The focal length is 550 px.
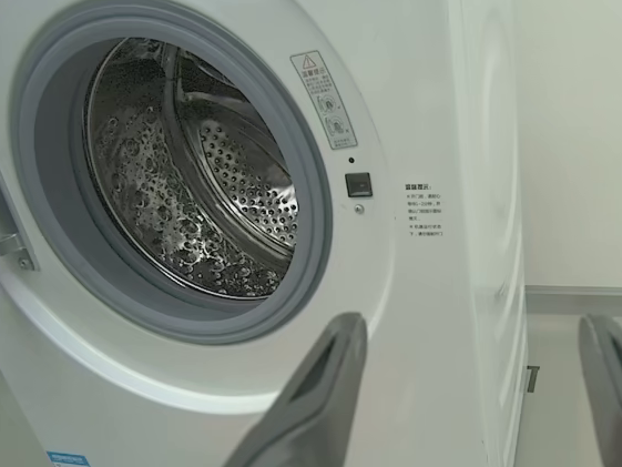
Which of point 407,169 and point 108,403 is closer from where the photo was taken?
point 407,169

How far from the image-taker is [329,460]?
0.08 meters

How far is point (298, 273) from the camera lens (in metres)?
0.52

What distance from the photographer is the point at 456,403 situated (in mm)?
489

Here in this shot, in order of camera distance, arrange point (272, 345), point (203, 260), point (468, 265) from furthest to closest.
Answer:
point (203, 260)
point (272, 345)
point (468, 265)

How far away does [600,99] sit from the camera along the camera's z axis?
0.87 meters

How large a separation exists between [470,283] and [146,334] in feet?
1.20

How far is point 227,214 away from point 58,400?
1.094 ft

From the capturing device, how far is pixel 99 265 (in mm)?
631

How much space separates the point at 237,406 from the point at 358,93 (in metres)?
0.36

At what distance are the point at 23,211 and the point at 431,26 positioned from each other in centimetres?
45.7

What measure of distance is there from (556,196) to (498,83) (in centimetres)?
48.9

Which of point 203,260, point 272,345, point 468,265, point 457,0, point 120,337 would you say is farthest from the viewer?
point 203,260

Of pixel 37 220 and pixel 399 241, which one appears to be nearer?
pixel 399 241

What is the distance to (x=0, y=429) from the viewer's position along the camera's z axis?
42.11 inches

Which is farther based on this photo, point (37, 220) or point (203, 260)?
point (203, 260)

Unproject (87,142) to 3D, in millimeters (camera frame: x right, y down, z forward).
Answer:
(-230, -94, 657)

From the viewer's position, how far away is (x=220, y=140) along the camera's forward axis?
881 millimetres

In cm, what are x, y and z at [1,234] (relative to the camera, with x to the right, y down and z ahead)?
(-30.1, 0.4, 62.6)

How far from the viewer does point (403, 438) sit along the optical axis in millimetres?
529

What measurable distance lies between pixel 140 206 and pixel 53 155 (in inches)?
6.14

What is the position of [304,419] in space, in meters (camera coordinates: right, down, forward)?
(-0.001, 0.027, 0.080)

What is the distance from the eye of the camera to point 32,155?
592 millimetres
